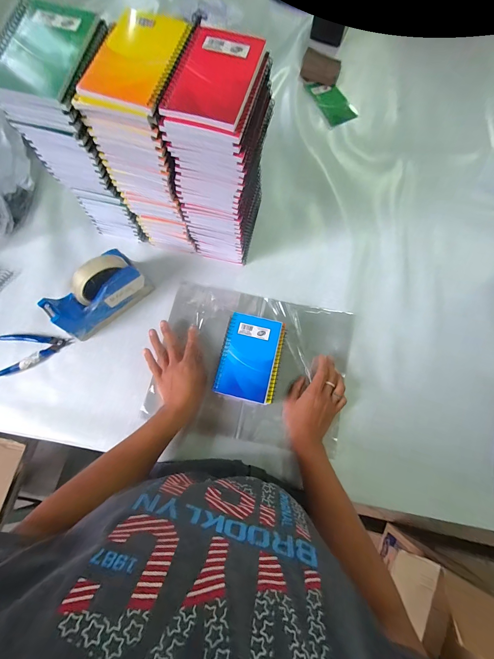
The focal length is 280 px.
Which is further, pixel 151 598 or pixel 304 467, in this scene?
pixel 304 467

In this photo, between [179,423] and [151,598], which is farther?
[179,423]

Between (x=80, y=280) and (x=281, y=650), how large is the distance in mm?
453

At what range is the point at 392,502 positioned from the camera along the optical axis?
1.426ft

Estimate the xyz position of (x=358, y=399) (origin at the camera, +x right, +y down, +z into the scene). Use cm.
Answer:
(19.1, 12.1, 48.9)

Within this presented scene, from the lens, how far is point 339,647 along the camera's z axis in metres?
0.18

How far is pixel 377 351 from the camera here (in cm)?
50.6

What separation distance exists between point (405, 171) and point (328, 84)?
0.28 m

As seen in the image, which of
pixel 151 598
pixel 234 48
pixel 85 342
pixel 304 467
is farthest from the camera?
pixel 85 342

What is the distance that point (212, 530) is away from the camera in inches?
9.43

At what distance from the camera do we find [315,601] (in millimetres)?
206

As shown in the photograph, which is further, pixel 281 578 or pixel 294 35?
pixel 294 35

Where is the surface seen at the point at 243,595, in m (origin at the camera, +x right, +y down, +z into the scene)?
(-0.002, 0.182, 0.195)

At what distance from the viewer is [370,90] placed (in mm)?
680

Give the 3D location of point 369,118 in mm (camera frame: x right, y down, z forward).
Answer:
(288, -494, 667)

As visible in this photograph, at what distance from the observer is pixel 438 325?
51.8 cm

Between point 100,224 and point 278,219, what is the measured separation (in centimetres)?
34.3

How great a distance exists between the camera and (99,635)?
0.16m

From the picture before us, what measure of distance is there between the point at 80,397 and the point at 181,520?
0.34 meters

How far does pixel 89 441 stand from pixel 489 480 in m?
0.65

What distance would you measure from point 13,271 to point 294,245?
53.9 cm

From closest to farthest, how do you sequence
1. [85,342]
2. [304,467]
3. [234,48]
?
1. [234,48]
2. [304,467]
3. [85,342]

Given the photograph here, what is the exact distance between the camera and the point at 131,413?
0.48 metres
